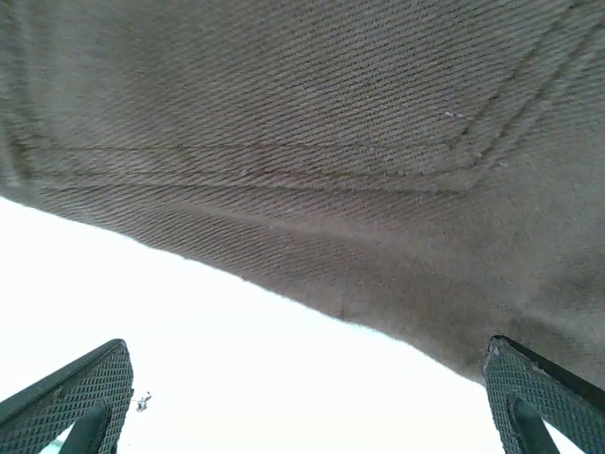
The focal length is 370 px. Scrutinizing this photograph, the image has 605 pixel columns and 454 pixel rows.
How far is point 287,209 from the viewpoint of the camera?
3.87 inches

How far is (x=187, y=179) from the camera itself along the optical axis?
0.318ft

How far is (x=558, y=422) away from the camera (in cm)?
6.7

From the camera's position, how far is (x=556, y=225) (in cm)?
9.5

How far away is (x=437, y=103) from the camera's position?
8.3 centimetres

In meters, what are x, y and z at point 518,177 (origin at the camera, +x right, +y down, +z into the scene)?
(0.054, -0.013, 0.091)

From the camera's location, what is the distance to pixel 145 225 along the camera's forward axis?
0.348 ft

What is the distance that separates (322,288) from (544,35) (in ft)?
0.27

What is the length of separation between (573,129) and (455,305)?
5.8 centimetres

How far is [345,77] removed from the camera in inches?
3.23

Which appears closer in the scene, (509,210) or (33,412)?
(33,412)

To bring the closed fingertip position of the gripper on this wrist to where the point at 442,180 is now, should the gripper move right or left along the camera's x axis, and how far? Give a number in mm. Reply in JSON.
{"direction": "right", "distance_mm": 34}

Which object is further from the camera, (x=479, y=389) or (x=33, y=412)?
(x=479, y=389)

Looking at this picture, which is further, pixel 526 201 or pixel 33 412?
pixel 526 201

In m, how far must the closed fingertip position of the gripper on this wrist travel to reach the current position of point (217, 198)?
0.05

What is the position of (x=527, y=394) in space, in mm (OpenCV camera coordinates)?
(47, 34, 76)

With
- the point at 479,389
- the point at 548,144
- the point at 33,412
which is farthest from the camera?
the point at 479,389

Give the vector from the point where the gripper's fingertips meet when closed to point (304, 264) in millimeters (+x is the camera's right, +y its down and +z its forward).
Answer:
(-1, -23, 15)

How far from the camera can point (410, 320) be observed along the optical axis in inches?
4.68

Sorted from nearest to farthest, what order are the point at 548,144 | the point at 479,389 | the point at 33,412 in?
the point at 33,412 < the point at 548,144 < the point at 479,389

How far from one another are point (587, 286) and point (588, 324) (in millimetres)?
15

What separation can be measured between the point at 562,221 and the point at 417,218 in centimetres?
3.7

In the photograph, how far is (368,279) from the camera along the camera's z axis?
0.370 feet

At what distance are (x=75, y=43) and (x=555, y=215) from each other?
127 millimetres

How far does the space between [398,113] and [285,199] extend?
1.36 inches

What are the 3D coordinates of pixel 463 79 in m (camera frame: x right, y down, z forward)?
(0.035, -0.033, 0.080)

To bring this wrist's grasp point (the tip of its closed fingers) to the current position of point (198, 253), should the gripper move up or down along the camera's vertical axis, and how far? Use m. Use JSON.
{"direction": "up", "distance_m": 0.026}
